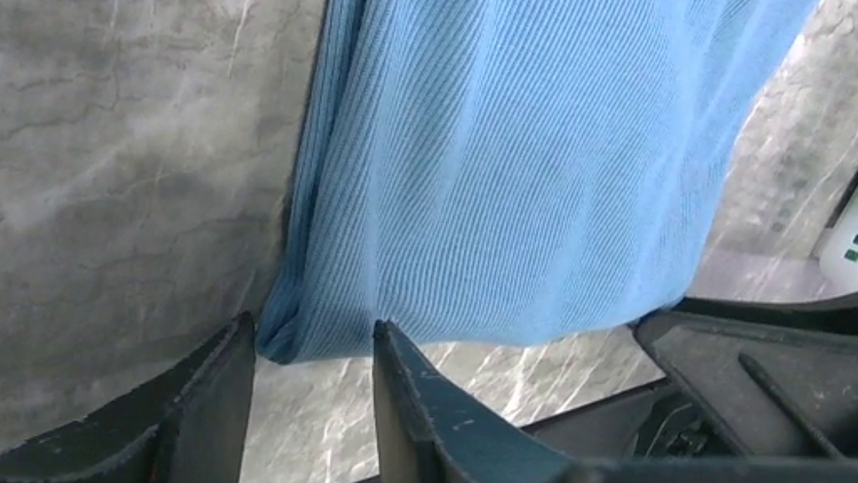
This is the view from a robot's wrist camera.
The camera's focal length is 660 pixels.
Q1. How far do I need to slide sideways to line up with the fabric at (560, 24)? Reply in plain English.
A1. That's 58 millimetres to the right.

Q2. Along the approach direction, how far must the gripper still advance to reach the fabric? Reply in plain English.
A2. 59 millimetres along the approach axis.

